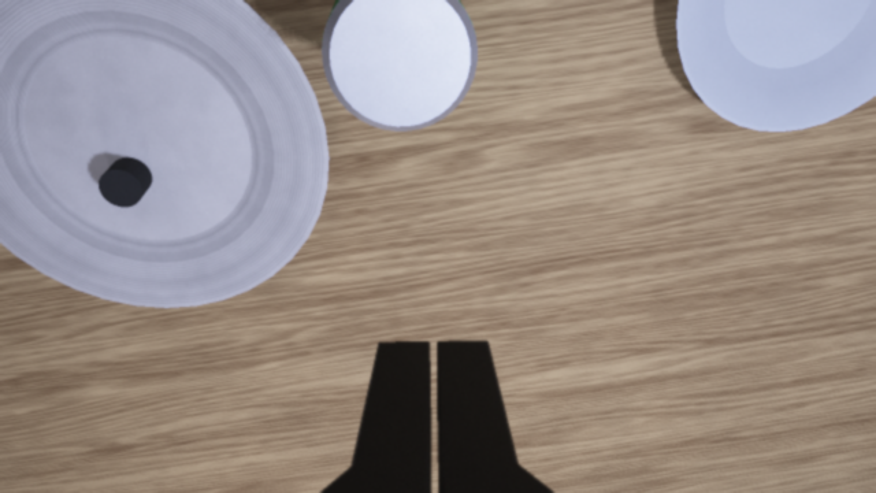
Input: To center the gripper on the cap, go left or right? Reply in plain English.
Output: In the photo, the cap is found to the left of the gripper.
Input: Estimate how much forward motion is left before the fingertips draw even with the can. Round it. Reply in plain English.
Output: The axial distance from the jaws to the can is 21 cm.
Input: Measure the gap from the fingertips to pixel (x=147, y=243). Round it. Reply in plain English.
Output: Straight-line range from the fingertips to pixel (x=147, y=243): 40 cm.
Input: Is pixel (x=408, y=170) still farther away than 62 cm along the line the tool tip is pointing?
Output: no
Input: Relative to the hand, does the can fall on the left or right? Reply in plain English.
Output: Aligning the TCP with the can requires a shift to the left.
